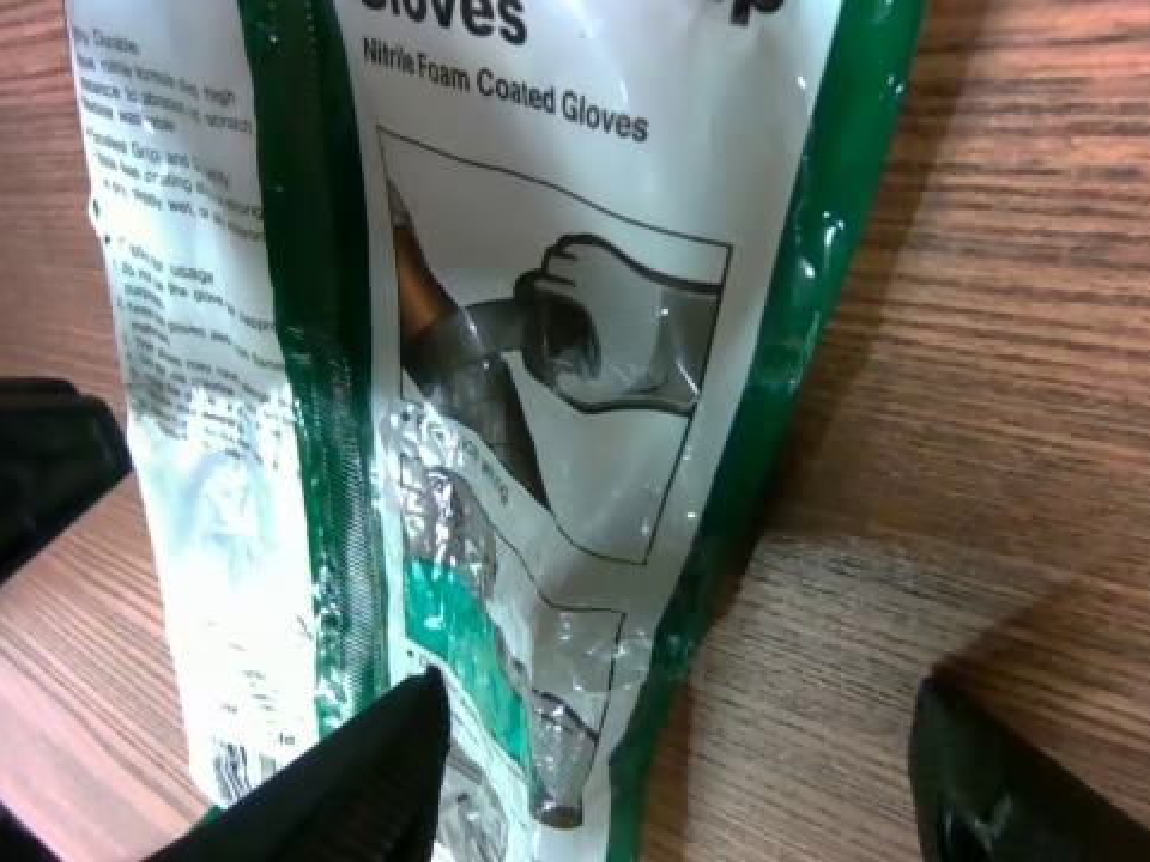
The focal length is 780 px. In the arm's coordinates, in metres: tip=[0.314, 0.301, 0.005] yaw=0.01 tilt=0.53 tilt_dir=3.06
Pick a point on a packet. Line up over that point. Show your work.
Packet: at (477, 216)
Spot straight below the gripper: (739, 640)
Error right in the picture ~ -0.027 m
Error up in the picture ~ 0.057 m
Picture right, in the arm's axes = (cos(yaw), sin(yaw)) = (cos(0.01), sin(0.01)) = (1.000, 0.010)
Picture up, in the arm's axes = (-sin(yaw), cos(yaw)) = (-0.010, 1.000)
Move = error right * picture right + error up * picture up = -0.027 * (1.000, 0.010) + 0.057 * (-0.010, 1.000) = (-0.028, 0.057) m
New position = tip + move = (0.314, 0.301) + (-0.028, 0.057) = (0.286, 0.358) m
Distance to move = sqrt((-0.028)**2 + 0.057**2) = 0.064 m
Lined up to begin with (within 0.02 m)? 0.064 >= 0.02, so no
